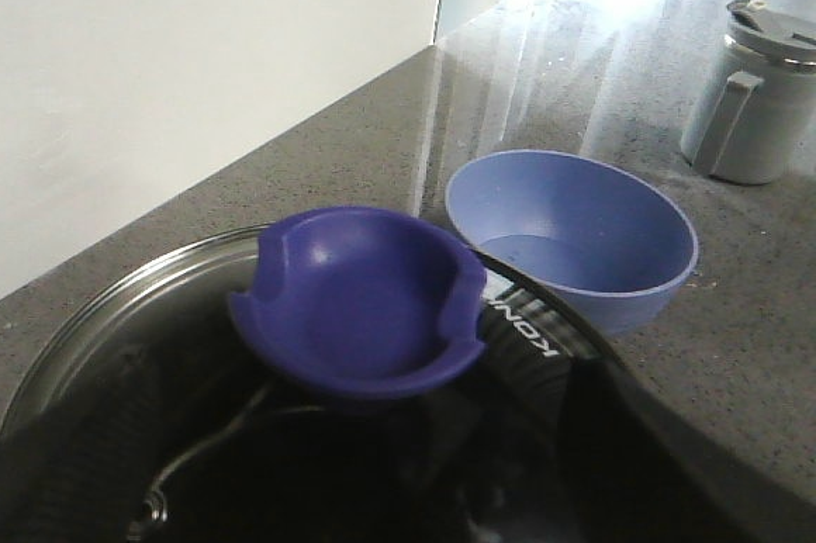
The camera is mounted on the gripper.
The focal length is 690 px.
- Moving forward 33 in along where it's aimed, does the hand stay short of the lighter blue bowl at (570, 220)? (yes/no)
= no
- Does the lighter blue bowl at (570, 220) appear on the left or right relative to the tool tip?
= right
